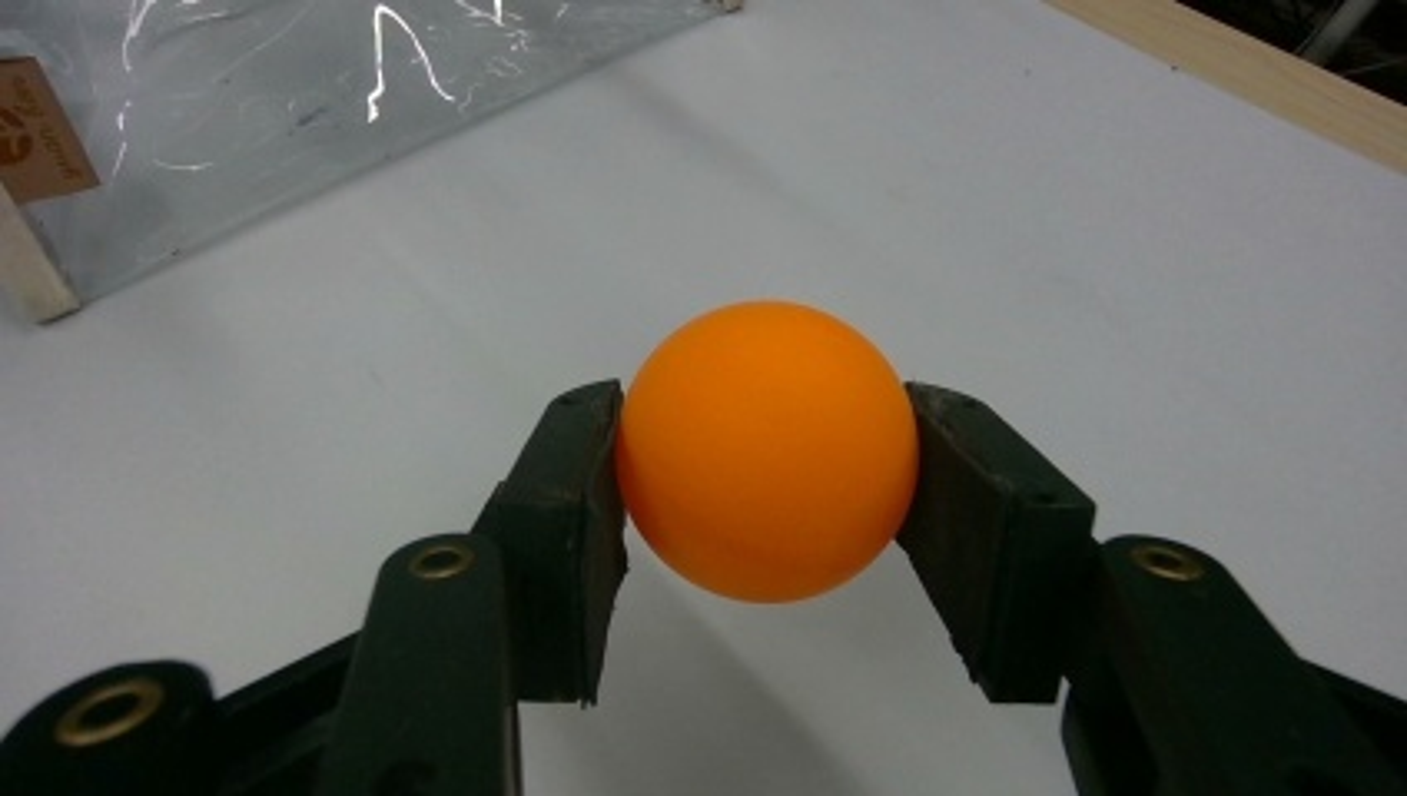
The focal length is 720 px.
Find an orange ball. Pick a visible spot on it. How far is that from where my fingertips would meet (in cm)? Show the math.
Where the fingertips would meet: at (759, 439), depth ~ 11.2 cm
Orange ball: at (768, 432), depth ~ 7.6 cm
Forward = object depth - fingertip depth = 7.6 - 11.2 = -3.6 cm
Right of the fingertips ~ -0.2 cm
Down from the fingertips ~ -0.3 cm
Straight-line distance = sqrt(forward**2 + right**2 + down**2) = sqrt((-3.6)**2 + (-0.2)**2 + (-0.3)**2) = 3.6 cm
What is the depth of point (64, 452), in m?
0.163
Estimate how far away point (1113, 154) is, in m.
0.243
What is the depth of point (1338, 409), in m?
0.189
